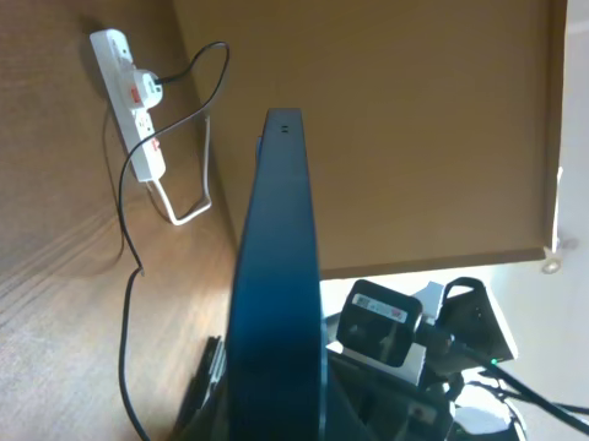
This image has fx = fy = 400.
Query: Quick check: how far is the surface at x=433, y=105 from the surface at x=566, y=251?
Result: 220.1 cm
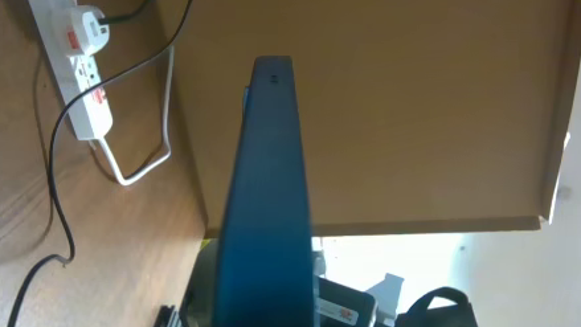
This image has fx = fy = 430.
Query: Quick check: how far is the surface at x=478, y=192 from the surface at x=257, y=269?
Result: 97.9 cm
